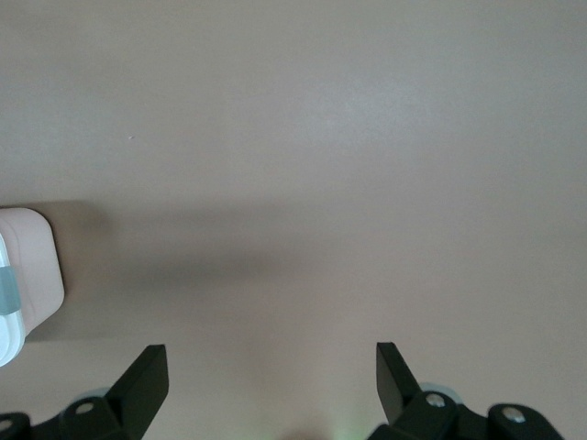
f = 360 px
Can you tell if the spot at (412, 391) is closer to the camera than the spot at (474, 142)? yes
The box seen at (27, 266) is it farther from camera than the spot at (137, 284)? no
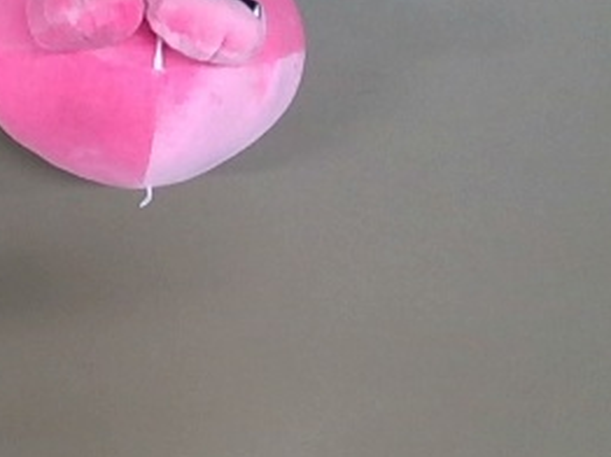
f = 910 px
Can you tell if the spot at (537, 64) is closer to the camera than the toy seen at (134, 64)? no
